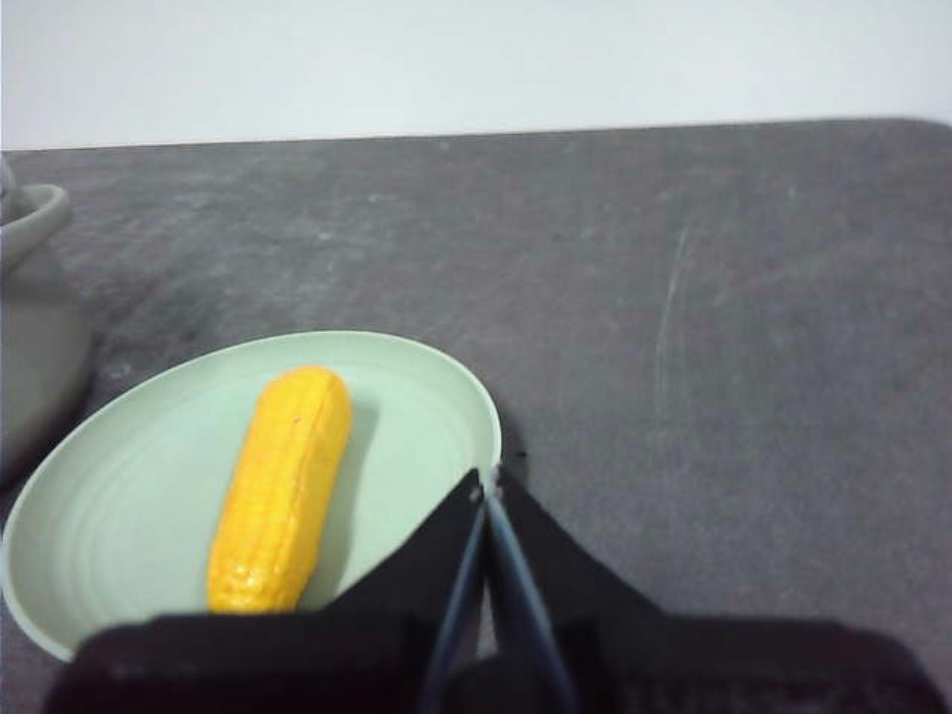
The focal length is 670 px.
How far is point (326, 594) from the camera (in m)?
0.254
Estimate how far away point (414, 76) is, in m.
0.743
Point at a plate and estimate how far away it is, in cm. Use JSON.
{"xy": [113, 519], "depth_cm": 29.5}
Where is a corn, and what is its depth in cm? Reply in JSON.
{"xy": [265, 546], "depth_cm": 23.5}
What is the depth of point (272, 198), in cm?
63.9
